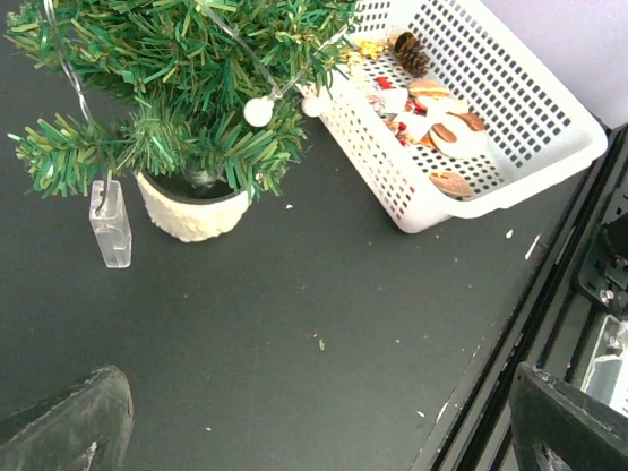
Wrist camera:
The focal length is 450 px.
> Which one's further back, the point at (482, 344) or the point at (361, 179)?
the point at (361, 179)
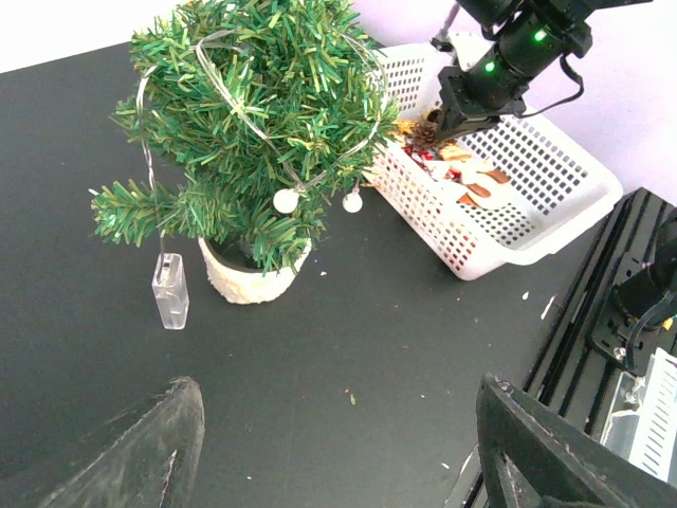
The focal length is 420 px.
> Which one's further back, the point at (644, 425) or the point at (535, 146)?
the point at (535, 146)
